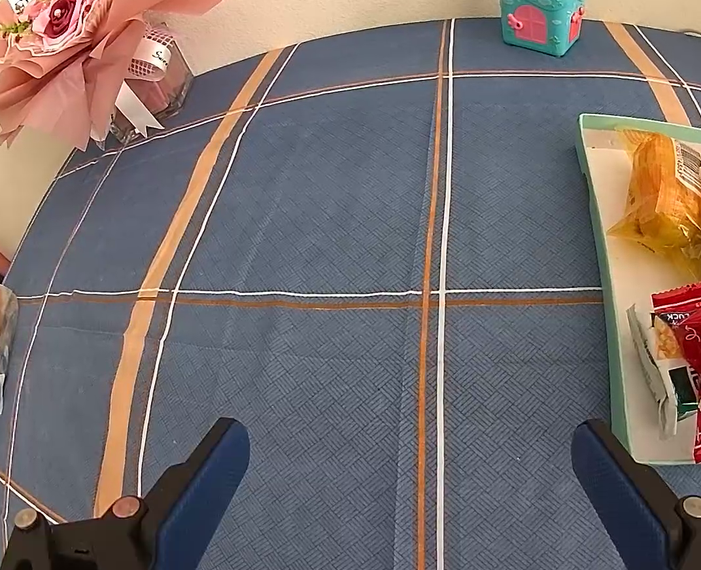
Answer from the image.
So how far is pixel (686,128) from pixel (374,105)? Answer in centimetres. 26.5 centimetres
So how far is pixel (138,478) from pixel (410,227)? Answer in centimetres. 25.4 centimetres
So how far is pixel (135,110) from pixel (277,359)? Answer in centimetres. 38.0 centimetres
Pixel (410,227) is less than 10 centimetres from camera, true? no
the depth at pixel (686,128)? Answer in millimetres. 204 millimetres
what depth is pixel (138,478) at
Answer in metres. 0.226 metres
